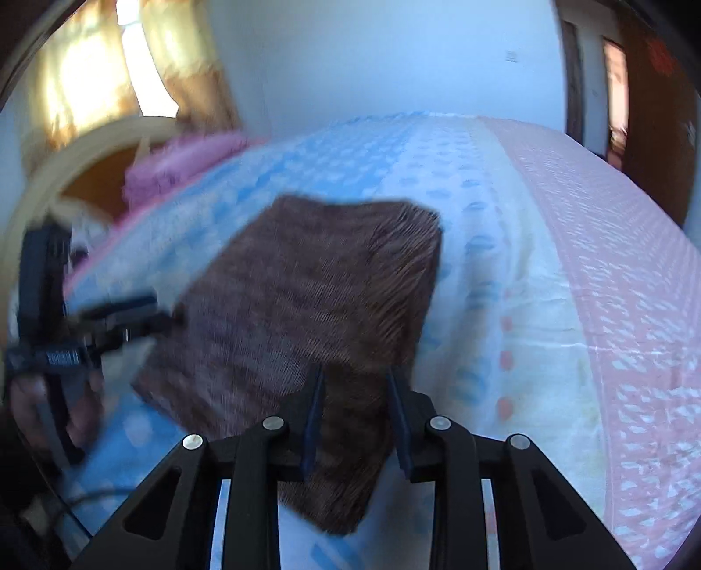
The bed at pixel (548, 281): less than 30 centimeters from camera? Write 1 for yes and 0 for no.
1
Is it more than 70 centimeters from the camera to the surface at (504, 180)? Write 1 for yes and 0 for no.
0
i need the depth for the surface at (262, 504)
A rough figure will do. Answer in a sentence.
It's 4 centimeters away.
distance from camera to the surface at (467, 517)? A rough figure will do. Answer in a sentence.
The depth is 4 centimeters.
